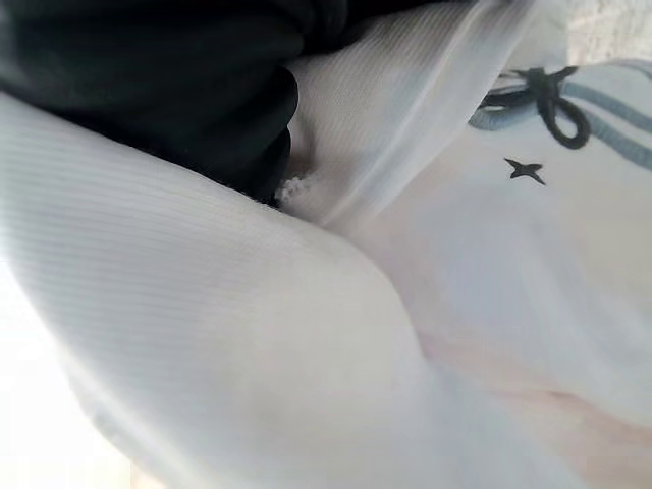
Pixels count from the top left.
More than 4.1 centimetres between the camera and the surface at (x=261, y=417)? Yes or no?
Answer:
yes
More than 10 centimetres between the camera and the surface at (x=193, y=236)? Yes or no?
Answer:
no
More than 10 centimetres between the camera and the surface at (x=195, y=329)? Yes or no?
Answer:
no
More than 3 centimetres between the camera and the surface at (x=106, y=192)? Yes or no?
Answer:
yes
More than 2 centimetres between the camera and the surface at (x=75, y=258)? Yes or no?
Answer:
yes
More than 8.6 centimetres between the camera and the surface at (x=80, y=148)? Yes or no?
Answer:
no
